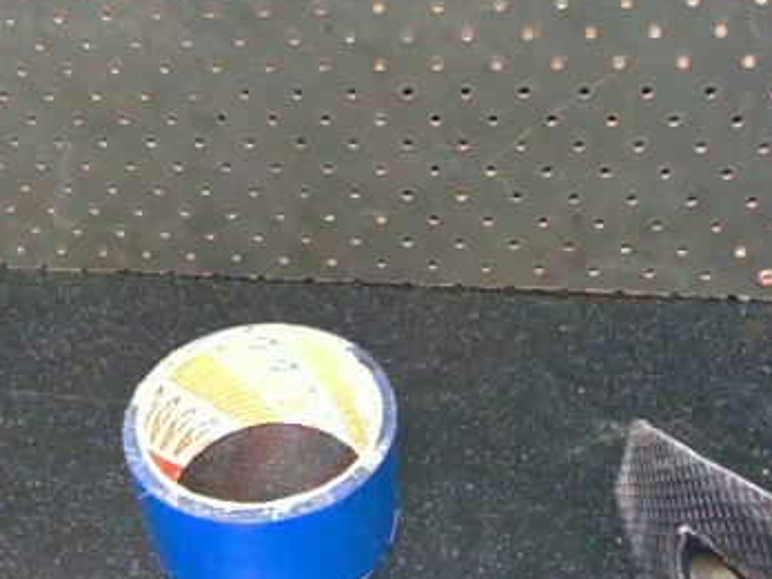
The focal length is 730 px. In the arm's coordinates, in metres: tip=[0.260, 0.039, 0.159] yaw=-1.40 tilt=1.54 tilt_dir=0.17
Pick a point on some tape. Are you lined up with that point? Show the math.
Tape: pixel (258, 517)
Going straight down, the gripper lands: below the image
Gap right in the image ≈ -0.020 m
Gap up in the image ≈ 0.063 m
Image right, in the arm's axes = (cos(yaw), sin(yaw)) = (cos(-1.40), sin(-1.40)) = (0.170, -0.985)
Image up, in the arm's axes = (-sin(yaw), cos(yaw)) = (0.985, 0.170)
Move = gap right × image right + gap up × image up = -0.020 × (0.170, -0.985) + 0.063 × (0.985, 0.170) = (0.059, 0.030) m
New position = tip + move = (0.260, 0.039) + (0.059, 0.030) = (0.319, 0.069) m
Distance to move = √(0.059² + 0.030²) = 0.066 m
Lined up (within 0.02 m)? 0.066 ≥ 0.02, so no
